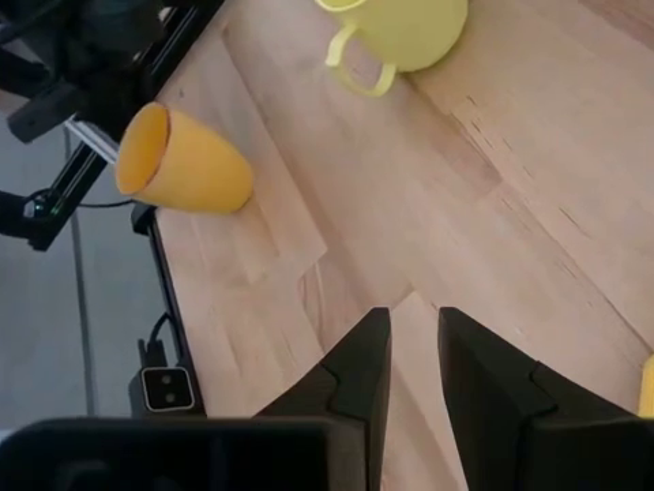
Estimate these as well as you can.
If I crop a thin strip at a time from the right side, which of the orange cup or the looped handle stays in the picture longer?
the orange cup

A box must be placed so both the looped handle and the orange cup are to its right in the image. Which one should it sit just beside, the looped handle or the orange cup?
the orange cup

